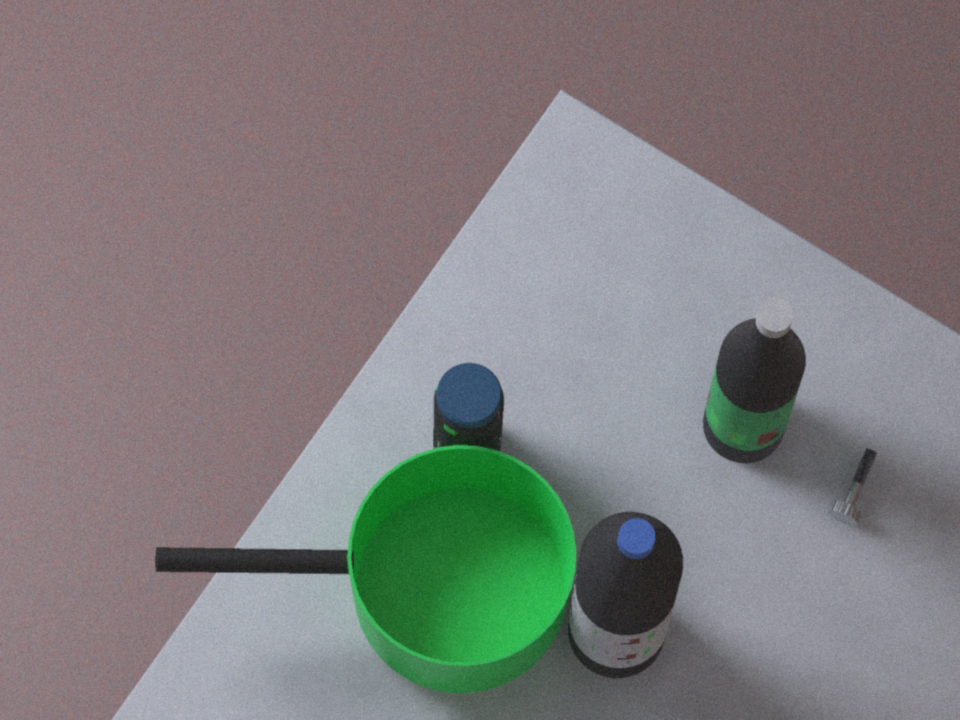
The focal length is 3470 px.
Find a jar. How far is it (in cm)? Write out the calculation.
Position in the image: (468, 408)
Opposite edges: (466, 445), (470, 363)
Size in the image = √((470 - 466)² + (445 - 363)²) = 82 px
Physical size ≈ 7.5 cm
Distance = focal length × physical size / size in the image = 3470 × 7.5 / 82 = 317.4 cm
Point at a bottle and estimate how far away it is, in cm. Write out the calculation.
Position in the image: (624, 594)
Opposite edges: (574, 586), (674, 603)
Size in the image = √((674 - 574)² + (603 - 586)²) = 101 px
Physical size ≈ 8.6 cm
Distance = focal length × physical size / size in the image = 3470 × 8.6 / 101 = 295.5 cm
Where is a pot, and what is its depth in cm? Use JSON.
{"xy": [441, 567], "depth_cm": 314.7}
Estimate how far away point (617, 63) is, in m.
4.126
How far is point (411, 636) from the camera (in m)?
3.125
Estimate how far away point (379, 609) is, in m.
3.133
